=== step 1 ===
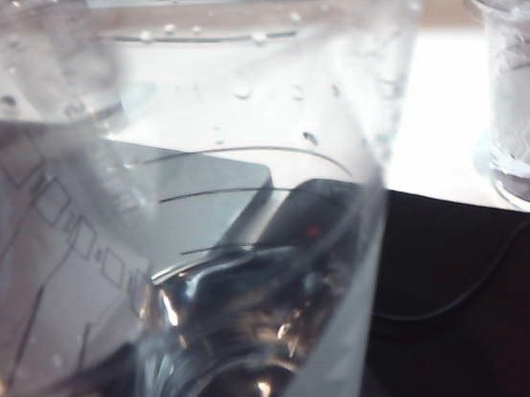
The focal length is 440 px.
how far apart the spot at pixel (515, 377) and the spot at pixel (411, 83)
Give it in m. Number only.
0.246
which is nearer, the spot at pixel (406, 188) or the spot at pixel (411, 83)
spot at pixel (406, 188)
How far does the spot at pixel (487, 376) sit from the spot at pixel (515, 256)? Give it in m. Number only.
0.061
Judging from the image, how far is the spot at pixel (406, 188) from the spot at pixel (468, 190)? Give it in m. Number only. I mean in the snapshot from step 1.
0.033
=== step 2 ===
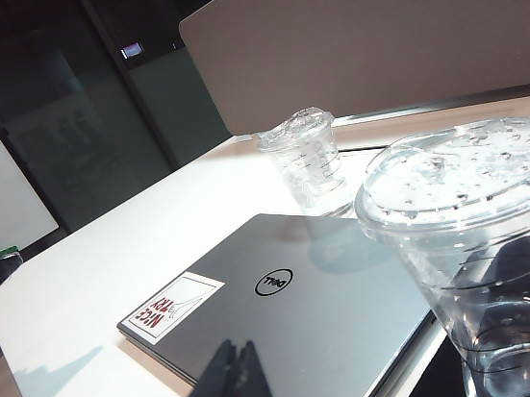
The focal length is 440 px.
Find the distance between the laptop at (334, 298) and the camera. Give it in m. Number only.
0.358
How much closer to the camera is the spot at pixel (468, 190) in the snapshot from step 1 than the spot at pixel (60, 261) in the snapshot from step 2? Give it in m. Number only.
0.697
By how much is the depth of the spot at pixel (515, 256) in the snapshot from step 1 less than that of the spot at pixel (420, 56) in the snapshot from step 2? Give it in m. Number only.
0.495
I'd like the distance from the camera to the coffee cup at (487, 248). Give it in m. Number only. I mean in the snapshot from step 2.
0.153
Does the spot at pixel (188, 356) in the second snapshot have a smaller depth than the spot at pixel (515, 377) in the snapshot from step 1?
No
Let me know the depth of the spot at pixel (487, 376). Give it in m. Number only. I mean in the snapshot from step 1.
0.154
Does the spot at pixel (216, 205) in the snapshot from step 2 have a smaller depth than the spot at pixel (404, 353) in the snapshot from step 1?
No
